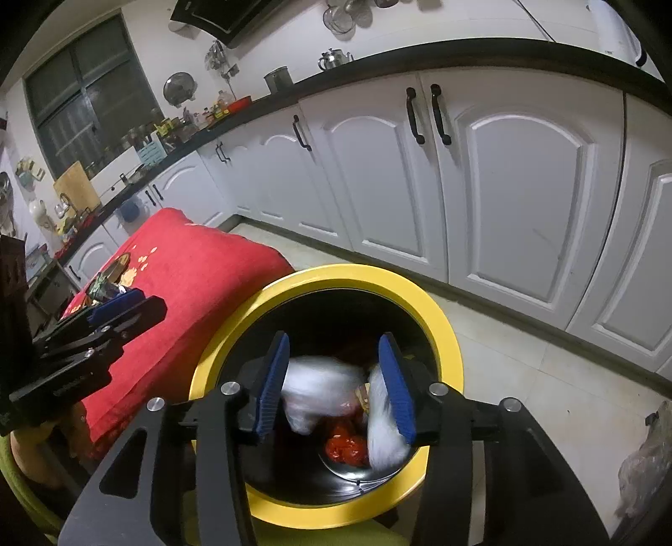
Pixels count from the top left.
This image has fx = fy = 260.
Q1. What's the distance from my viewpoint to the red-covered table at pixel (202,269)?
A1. about 11.9 in

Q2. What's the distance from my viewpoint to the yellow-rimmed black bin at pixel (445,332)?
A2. about 7.7 in

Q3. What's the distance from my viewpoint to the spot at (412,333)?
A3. about 9.7 in

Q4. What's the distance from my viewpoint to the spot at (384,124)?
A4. about 19.9 in

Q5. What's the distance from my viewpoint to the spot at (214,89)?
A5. about 66.2 in

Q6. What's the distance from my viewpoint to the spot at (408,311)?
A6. about 9.5 in

